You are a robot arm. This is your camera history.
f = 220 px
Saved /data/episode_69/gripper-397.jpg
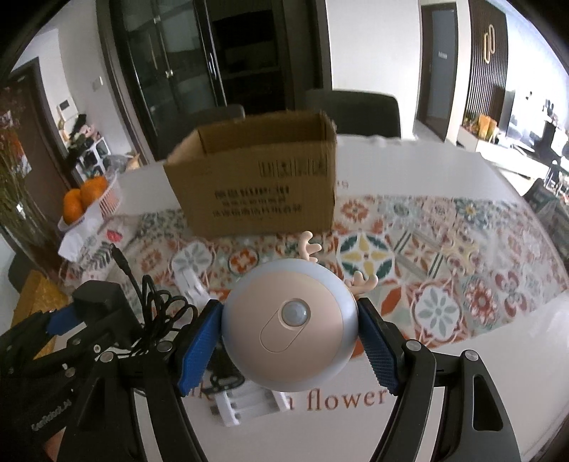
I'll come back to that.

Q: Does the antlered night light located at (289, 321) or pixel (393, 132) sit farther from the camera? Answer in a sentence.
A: That's pixel (393, 132).
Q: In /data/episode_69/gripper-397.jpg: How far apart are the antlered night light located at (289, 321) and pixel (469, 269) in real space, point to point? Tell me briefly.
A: Around 345 mm.
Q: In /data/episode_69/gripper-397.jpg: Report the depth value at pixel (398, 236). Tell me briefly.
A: Maybe 329 mm.
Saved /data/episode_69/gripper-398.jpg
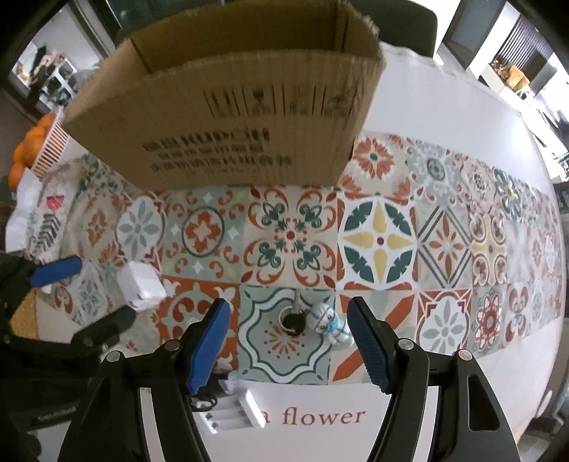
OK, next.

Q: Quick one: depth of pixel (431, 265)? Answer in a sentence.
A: Its depth is about 206 mm.
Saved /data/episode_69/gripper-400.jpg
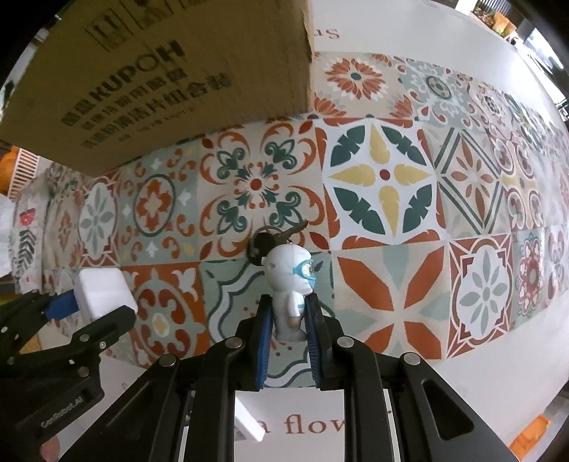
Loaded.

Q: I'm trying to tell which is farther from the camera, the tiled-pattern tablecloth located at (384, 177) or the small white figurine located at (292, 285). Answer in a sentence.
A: It's the tiled-pattern tablecloth.
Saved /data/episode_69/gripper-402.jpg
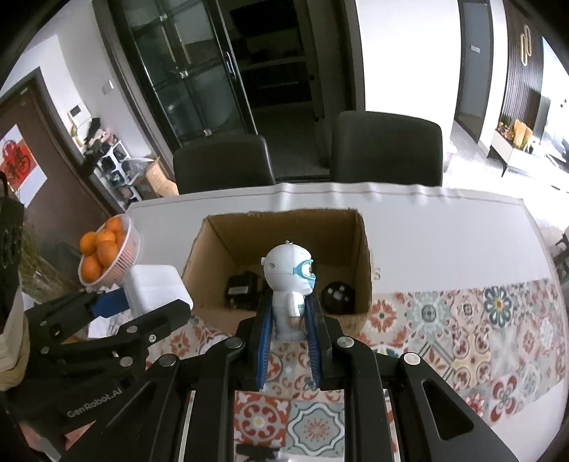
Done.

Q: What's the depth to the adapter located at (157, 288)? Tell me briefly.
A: Close to 135 mm.
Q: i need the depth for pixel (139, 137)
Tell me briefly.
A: Approximately 1335 mm.
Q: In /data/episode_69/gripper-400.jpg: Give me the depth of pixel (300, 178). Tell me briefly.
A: Approximately 147 mm.
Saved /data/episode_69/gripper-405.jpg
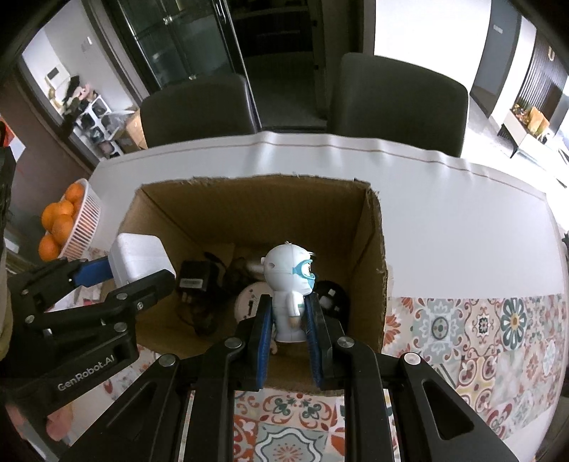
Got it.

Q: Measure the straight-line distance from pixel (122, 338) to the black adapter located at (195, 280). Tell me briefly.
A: About 200 mm, straight-line.
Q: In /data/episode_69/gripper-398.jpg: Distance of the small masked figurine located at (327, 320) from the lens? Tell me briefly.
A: Approximately 175 mm.
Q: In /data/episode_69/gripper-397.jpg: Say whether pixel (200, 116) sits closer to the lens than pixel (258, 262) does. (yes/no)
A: No
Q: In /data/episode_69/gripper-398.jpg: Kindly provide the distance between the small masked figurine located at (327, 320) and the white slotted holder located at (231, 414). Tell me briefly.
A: About 150 mm apart.
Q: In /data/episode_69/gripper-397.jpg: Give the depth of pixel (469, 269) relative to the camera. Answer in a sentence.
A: The camera is 268 mm from pixel (469, 269).
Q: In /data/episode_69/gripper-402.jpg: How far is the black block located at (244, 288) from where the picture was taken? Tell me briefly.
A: Close to 369 mm.
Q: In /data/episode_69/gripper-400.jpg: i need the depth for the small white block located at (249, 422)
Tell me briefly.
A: 133 mm from the camera.
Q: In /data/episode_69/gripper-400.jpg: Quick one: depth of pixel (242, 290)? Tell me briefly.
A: Roughly 147 mm from the viewpoint.
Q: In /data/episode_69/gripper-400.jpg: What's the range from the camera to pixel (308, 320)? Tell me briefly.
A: 92 mm.
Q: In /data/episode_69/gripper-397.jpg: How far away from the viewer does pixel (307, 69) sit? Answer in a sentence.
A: Pixel (307, 69) sits about 1168 mm away.
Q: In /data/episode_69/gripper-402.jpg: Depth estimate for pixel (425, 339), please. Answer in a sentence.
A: I'd estimate 294 mm.
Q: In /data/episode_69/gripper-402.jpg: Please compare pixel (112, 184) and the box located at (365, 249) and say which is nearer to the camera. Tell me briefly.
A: The box located at (365, 249).
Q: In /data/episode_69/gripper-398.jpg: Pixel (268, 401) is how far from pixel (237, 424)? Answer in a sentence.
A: The distance is about 47 mm.
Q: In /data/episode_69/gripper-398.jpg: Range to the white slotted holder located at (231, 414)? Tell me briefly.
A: 176 mm from the camera.
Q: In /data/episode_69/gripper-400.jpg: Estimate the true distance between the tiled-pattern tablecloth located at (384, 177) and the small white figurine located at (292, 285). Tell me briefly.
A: About 102 mm, straight-line.
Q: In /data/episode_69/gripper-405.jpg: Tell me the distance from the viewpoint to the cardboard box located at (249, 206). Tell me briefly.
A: 205 mm, roughly.
